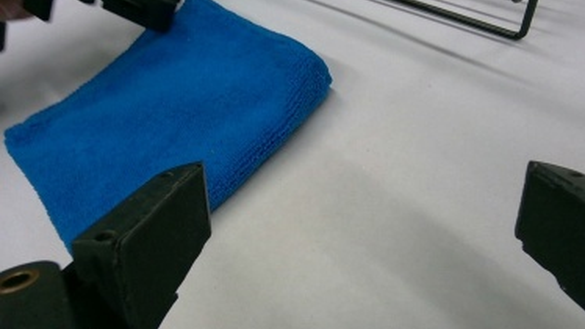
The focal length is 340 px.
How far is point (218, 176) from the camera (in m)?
0.175
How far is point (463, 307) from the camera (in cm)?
12.5
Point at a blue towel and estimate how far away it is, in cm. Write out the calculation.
Location: (205, 94)
Edge pixels: (50, 217), (282, 34)
Span in pixels = √((282 - 50)² + (217 - 34)²) = 295 px
Real span ≈ 17.1 cm
Depth = focal length · real span / span in pixels = 340 · 17.1 / 295 = 19.7 cm
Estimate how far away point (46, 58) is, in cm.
30.1
